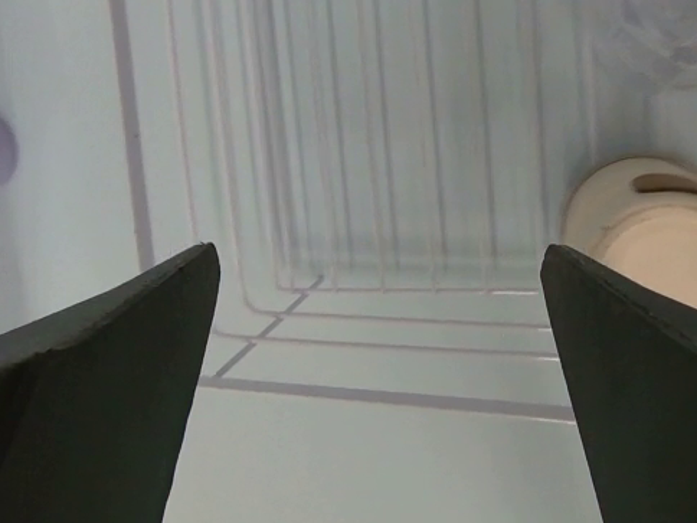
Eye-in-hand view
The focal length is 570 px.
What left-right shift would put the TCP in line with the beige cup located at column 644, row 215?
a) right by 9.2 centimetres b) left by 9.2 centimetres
a)
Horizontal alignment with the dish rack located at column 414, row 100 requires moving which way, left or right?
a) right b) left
a)
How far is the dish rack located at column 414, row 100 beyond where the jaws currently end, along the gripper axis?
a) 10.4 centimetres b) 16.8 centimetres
b)
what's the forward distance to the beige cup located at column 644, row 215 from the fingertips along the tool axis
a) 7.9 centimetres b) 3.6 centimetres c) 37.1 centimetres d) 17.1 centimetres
b)
